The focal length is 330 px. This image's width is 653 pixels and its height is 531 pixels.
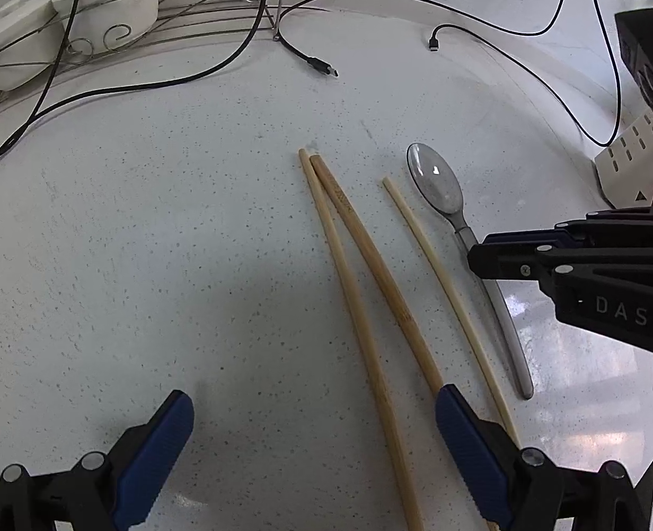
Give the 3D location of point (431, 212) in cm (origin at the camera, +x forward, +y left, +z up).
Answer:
(18.5, -6.2, 3.2)

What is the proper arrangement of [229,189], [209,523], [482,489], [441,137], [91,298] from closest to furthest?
[482,489] < [209,523] < [91,298] < [229,189] < [441,137]

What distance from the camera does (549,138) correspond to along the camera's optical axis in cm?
27.6

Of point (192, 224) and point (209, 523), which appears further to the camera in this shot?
point (192, 224)

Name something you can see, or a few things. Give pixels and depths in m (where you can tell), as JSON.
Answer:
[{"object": "white slotted holder", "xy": [633, 162]}, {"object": "wire rack", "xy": [194, 8]}, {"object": "spoon", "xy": [435, 178], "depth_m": 0.180}, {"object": "thinner pale chopstick", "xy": [448, 290], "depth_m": 0.163}]

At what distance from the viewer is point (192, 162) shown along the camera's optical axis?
16.9 centimetres

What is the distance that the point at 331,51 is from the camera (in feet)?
0.810

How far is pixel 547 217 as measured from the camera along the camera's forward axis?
0.214 m

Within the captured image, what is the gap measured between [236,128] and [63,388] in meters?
0.173

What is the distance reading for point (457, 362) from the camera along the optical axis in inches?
5.88

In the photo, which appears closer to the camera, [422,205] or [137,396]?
[137,396]

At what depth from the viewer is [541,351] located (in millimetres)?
163

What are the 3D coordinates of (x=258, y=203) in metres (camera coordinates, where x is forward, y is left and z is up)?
(0.165, 0.035, 0.033)

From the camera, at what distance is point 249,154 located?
0.583 feet

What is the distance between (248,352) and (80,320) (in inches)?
3.38

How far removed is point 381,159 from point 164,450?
18.9cm

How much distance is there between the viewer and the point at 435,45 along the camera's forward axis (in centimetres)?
29.1

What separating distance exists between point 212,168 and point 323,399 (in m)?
0.133
